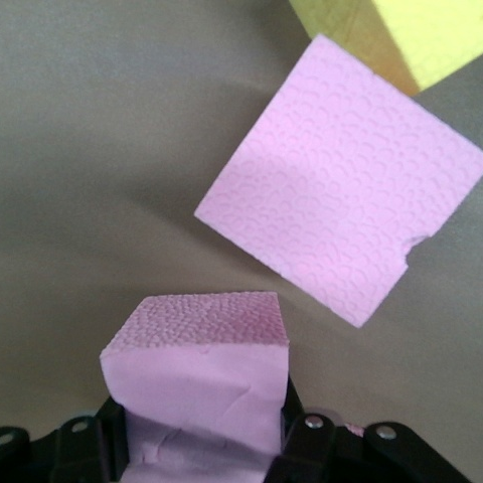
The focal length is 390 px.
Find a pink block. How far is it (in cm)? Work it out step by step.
Position in the image: (346, 173)
Edge pixels: (278, 272), (405, 97)
Apparent span = √((405 - 278)² + (272 - 97)²) = 216 px
Actual span ≈ 5.9 cm
Distance = focal length · actual span / apparent span = 390 · 5.9 / 216 = 10.7 cm
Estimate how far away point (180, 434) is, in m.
0.12
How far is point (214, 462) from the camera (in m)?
0.12
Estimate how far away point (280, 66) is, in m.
0.16
